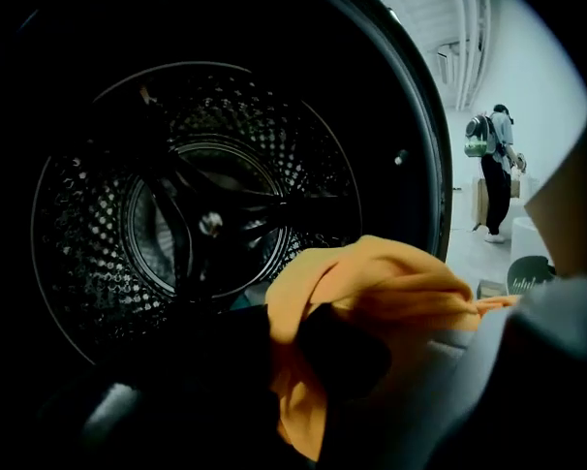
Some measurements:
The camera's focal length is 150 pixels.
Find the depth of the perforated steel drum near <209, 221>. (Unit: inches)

It's about 16.4 inches away.

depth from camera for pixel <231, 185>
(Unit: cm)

I'd estimate 40.6 centimeters.

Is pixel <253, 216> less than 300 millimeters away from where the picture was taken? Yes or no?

no

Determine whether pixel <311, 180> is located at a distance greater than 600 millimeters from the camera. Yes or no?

no

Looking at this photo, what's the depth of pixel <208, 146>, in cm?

Estimated at 35.1 centimeters.

